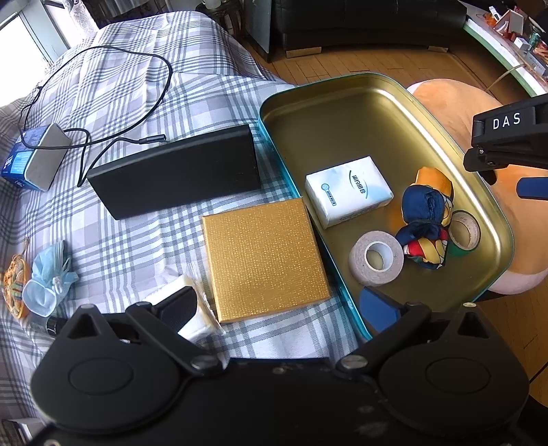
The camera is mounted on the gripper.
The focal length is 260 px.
Find the square gold box at pixel (263, 254) in the image. Is the beige tape roll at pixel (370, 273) to the right or left of it? -> right
if the fingers only open to 0.1 m, is the square gold box at pixel (263, 254) narrow enough for them? Reply YES or NO. -> YES
Which direction, right or left, would a robot push the plaid cloth at pixel (122, 260) to get it to the beige tape roll? -> right
To end up at the long gold metal tray at pixel (318, 126), should the plaid cloth at pixel (122, 260) be nudged left or right? -> right
Say whether the plaid cloth at pixel (122, 260) appears up or down from the long gold metal tray at pixel (318, 126) in the image. -> down
